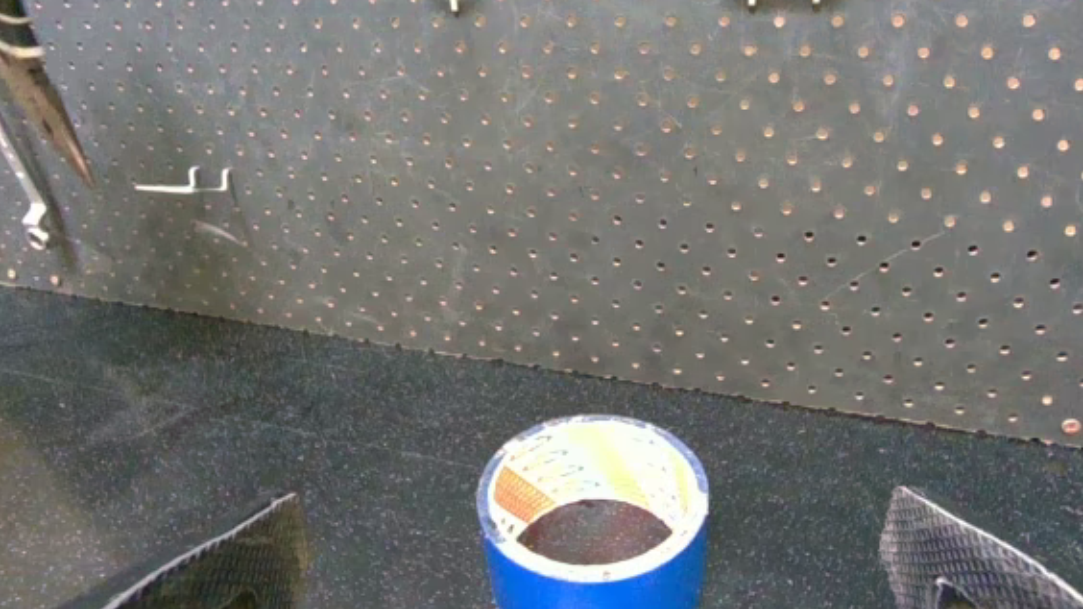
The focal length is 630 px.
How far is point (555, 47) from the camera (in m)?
0.330
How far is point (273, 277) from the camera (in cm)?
45.4
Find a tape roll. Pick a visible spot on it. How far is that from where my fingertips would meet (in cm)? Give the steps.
Where the fingertips would meet: pixel (597, 501), depth ≈ 9.9 cm
Tape roll: pixel (592, 458), depth ≈ 29.4 cm
Forward = object depth − fingertip depth = 29.4 − 9.9 = 19.5 cm
Right of the fingertips ≈ -0.2 cm
Down from the fingertips ≈ 4.0 cm
Distance = √(forward² + right² + down²) = √(19.5² + (-0.2)² + 4.0²) = 19.9 cm
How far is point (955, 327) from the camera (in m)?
0.327
